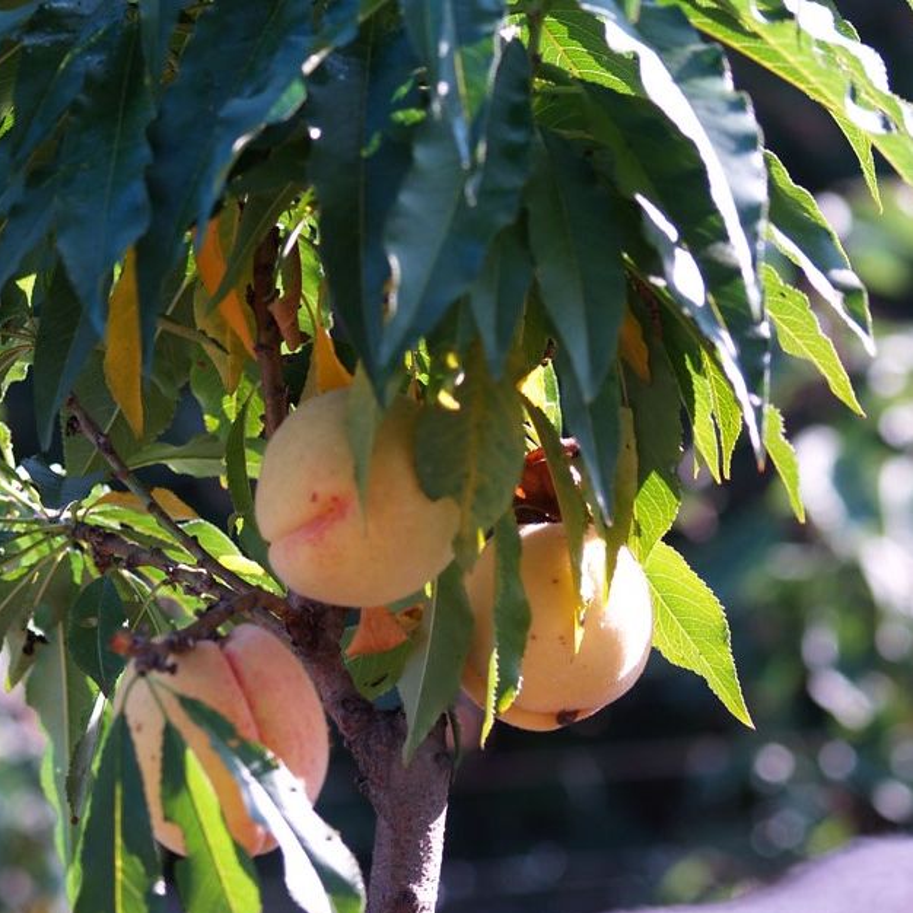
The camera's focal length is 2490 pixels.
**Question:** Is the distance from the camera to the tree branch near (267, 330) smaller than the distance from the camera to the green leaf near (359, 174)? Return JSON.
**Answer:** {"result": false}

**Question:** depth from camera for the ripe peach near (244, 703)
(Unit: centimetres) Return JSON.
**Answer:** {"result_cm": 82.2}

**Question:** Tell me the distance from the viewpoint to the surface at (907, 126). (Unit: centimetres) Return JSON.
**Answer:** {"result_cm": 81.0}

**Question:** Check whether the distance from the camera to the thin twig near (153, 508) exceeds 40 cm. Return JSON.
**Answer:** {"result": true}

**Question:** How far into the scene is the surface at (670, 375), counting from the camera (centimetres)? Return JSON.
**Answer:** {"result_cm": 83.5}

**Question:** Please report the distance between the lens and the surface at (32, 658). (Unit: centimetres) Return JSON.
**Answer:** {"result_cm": 102.6}

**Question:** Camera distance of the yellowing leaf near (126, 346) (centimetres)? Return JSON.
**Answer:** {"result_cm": 86.6}

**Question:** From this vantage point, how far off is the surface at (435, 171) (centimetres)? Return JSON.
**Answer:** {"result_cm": 72.6}

